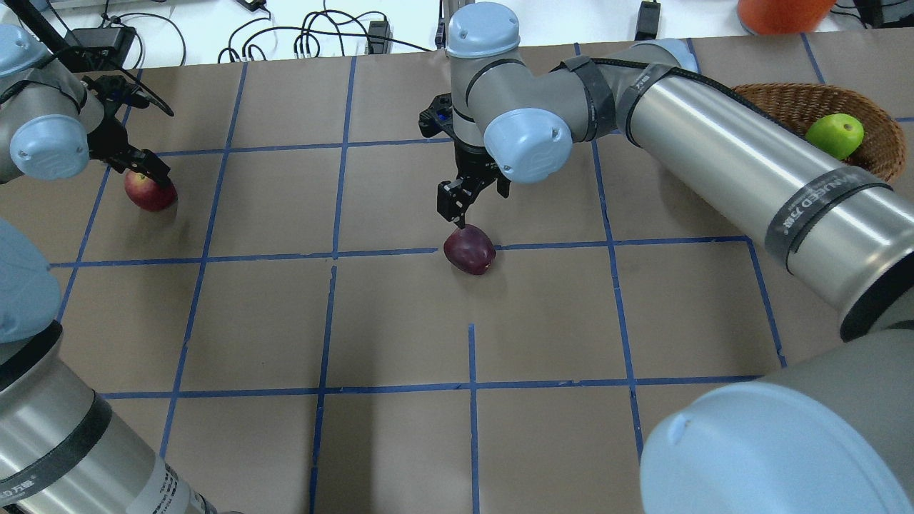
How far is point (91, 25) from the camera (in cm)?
129.2
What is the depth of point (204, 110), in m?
1.05
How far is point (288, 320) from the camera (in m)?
0.85
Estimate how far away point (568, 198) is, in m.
0.91
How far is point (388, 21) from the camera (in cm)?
122.1
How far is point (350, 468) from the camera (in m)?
0.74
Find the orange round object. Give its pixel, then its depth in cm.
(768, 17), 109.7 cm
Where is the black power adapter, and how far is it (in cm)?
(648, 17), 117.0 cm
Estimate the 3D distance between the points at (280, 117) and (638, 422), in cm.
88.2
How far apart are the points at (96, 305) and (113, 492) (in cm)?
62.0
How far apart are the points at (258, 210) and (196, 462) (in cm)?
44.1
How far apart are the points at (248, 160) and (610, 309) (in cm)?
74.4
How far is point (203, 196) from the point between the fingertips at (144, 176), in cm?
10.0
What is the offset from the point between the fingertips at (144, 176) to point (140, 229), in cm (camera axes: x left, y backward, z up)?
3.2, -3.7, -9.4
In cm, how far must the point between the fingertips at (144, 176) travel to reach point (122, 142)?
12.8
